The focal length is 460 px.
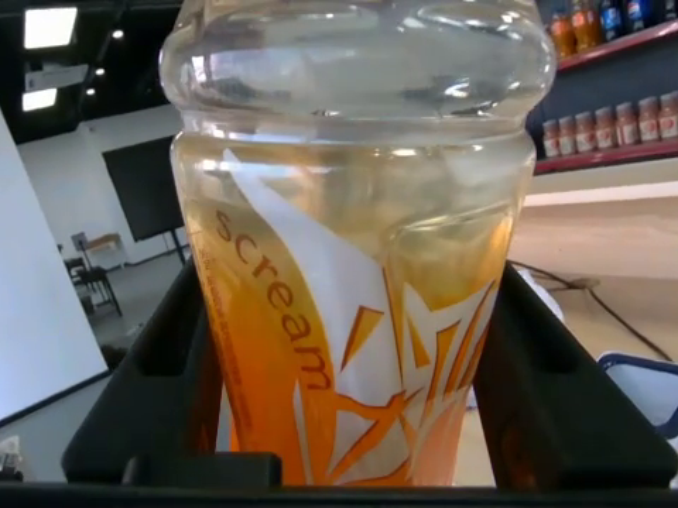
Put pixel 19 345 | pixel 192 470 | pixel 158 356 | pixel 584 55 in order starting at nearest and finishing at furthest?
1. pixel 192 470
2. pixel 158 356
3. pixel 584 55
4. pixel 19 345

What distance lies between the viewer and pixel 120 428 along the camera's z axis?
6.8 cm

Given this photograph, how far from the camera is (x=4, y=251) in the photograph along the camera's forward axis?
117.38 inches

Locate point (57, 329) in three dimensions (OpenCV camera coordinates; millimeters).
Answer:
(-2028, 546, 3182)

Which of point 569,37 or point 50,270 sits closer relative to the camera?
point 569,37

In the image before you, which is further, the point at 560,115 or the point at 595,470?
the point at 560,115

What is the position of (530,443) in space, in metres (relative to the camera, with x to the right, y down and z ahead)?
(0.031, 0.031, 0.077)

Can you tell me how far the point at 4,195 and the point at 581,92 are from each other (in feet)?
11.432

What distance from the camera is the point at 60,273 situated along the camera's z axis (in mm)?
3153

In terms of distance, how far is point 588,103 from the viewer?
7.469 feet

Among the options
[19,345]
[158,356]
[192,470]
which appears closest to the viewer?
[192,470]

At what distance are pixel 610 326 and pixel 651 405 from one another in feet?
0.862

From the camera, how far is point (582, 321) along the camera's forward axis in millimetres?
664

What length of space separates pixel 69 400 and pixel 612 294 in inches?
141.50

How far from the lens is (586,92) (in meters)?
2.257

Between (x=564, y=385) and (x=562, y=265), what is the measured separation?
34.10 inches

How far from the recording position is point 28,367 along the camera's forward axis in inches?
121.36

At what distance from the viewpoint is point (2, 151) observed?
114.16 inches

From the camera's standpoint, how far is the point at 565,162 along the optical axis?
2.209m

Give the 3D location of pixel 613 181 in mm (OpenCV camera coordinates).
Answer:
(377, -100, 656)

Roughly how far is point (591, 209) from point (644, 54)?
5.622ft
